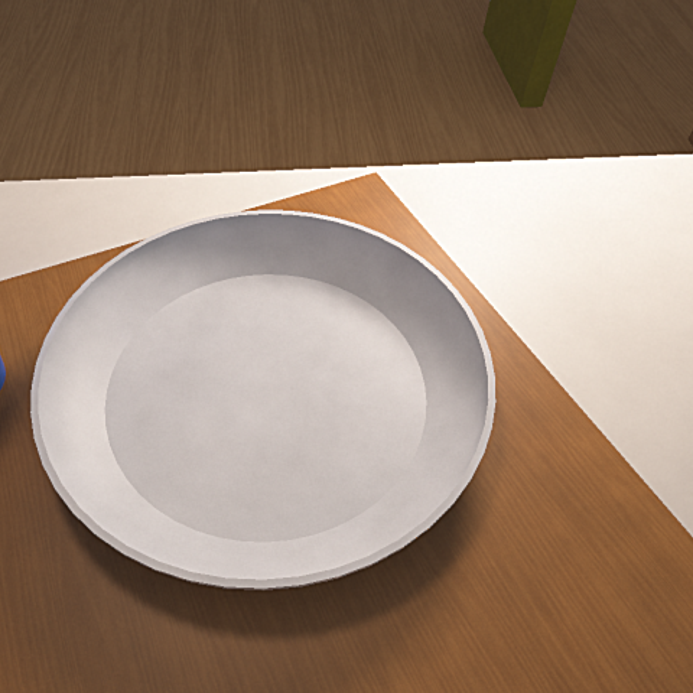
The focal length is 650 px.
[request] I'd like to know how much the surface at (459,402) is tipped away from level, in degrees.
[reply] 40
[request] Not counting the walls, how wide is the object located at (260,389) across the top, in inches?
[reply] 9.7
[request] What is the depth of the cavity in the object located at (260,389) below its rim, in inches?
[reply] 1.2
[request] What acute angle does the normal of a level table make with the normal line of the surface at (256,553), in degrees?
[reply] 31
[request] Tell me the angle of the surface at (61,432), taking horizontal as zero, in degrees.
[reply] 47
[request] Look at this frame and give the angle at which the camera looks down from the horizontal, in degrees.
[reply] 51
